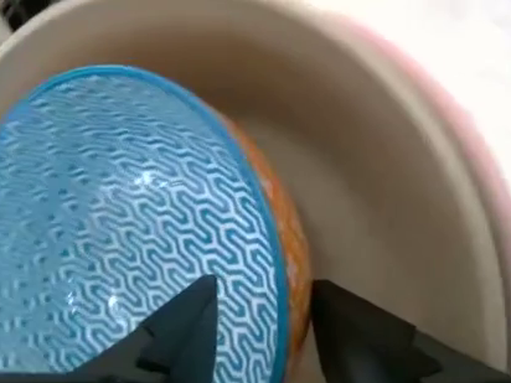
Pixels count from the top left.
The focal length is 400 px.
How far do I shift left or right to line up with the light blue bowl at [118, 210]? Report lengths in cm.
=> Maybe 4.4cm left.
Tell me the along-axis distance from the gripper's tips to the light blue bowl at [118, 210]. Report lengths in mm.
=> About 22mm, forward only.
